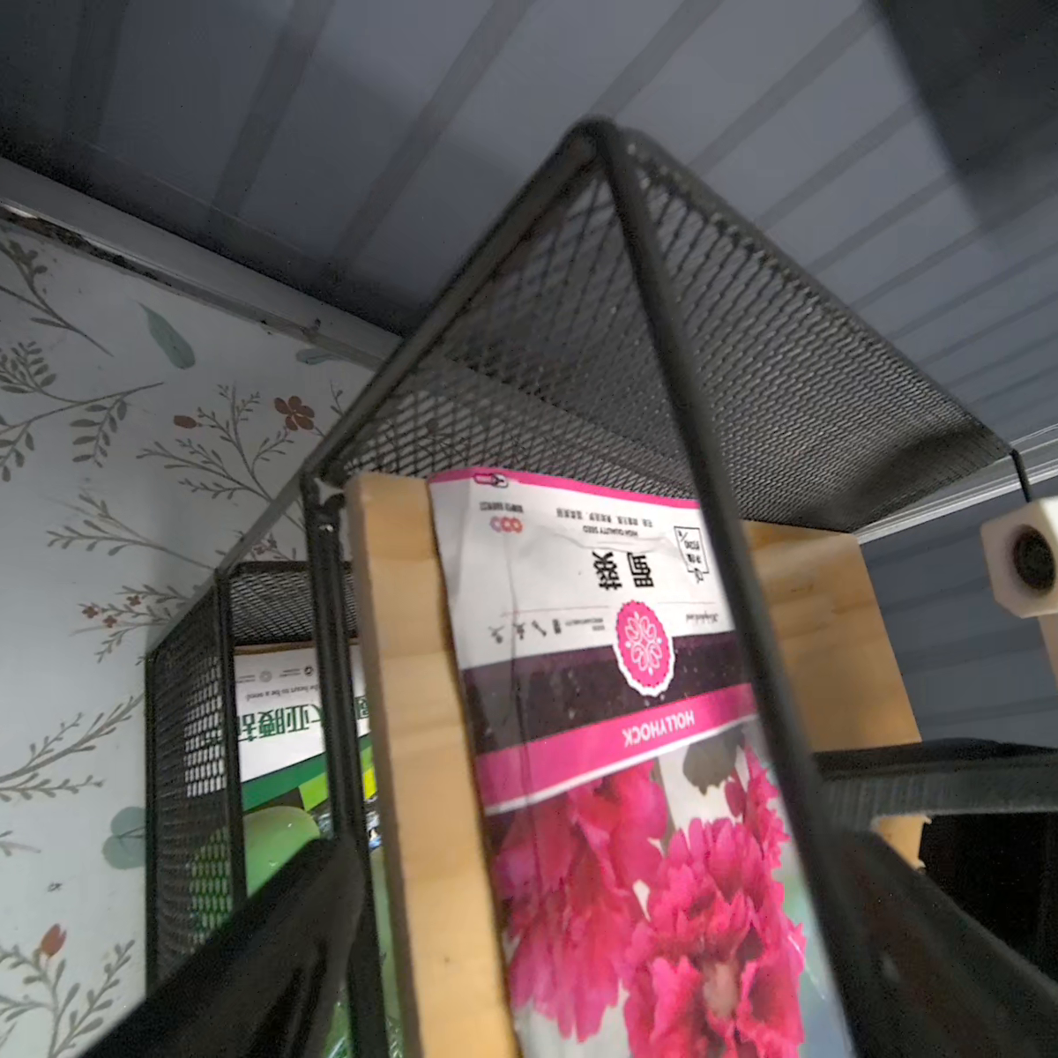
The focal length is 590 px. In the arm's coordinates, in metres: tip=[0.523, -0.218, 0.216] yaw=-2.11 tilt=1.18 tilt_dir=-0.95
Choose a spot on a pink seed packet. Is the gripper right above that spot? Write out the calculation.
Pink seed packet: pixel (660, 942)
Spot straight below the gripper: (473, 871)
Offset right in the picture ≈ 0.049 m
Offset up in the picture ≈ -0.012 m
Picture right, in the arm's axes = (cos(yaw), sin(yaw)) = (cos(-2.11), sin(-2.11)) = (-0.513, -0.858)
Picture up, in the arm's axes = (-sin(yaw), cos(yaw)) = (0.858, -0.513)
Move = offset right × picture right + offset up × picture up = 0.049 × (-0.513, -0.858) + (-0.012) × (0.858, -0.513) = (-0.035, -0.036) m
Target = tip + move = (0.523, -0.218) + (-0.035, -0.036) = (0.488, -0.254) m
Length of the move = √((-0.035)² + (-0.036)²) = 0.050 m
Lined up (within 0.02 m)? 0.050 ≥ 0.02, so no
